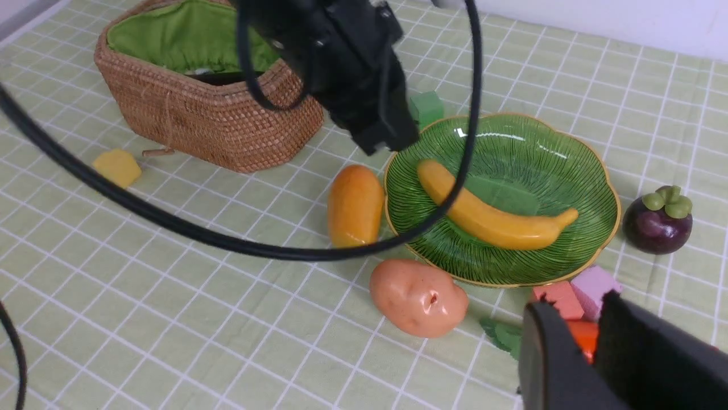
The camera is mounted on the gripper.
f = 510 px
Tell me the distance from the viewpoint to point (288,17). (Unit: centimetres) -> 27.4cm
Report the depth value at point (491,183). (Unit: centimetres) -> 62.2cm
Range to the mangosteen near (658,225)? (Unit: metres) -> 0.513m
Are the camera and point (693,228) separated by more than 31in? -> no
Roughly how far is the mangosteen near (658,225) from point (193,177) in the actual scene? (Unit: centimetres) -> 53.6cm
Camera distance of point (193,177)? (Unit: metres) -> 0.660m
